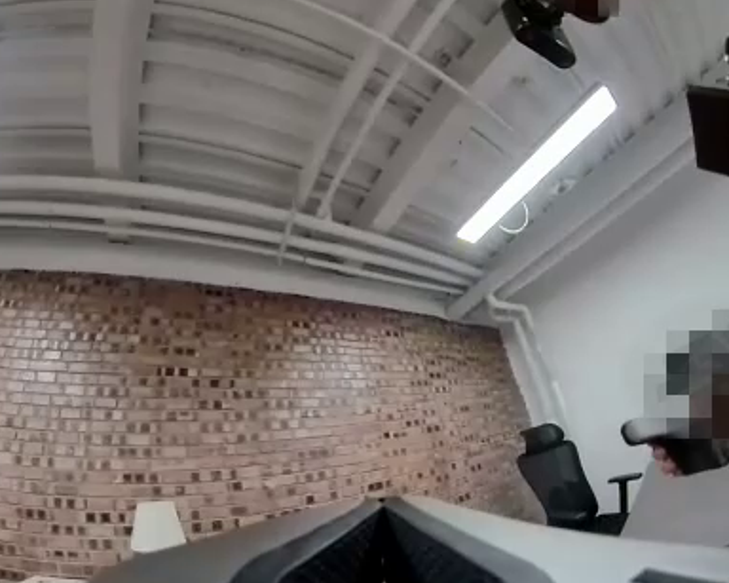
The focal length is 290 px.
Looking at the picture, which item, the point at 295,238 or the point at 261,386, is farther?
the point at 295,238

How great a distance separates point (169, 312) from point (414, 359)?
168.5 centimetres

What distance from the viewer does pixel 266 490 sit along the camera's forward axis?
1.115 m

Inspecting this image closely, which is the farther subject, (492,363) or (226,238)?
(492,363)

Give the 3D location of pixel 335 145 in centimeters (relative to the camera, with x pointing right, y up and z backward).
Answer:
(-18.0, 90.7, -173.2)

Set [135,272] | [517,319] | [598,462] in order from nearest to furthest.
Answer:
[135,272], [598,462], [517,319]

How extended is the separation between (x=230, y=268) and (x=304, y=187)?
2.325 ft

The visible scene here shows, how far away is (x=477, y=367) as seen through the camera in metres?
2.449

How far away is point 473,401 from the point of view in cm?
216.2

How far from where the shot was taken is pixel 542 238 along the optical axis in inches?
81.19

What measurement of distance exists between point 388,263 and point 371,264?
378 mm

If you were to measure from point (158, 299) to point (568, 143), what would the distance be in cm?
233.2

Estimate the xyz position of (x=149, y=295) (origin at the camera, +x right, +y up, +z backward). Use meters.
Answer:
(-1.230, 0.028, -1.434)

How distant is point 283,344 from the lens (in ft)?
5.459

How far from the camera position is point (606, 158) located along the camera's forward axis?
6.328ft

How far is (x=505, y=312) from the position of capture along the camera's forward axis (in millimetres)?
2559

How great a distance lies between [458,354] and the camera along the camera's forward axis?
2418 mm

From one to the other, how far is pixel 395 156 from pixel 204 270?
138.5cm

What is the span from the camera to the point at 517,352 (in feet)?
8.979

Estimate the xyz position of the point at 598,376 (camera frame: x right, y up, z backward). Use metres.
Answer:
(1.998, -0.634, -1.930)

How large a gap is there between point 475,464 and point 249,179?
2.555 meters

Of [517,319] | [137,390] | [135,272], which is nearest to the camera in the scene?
[137,390]
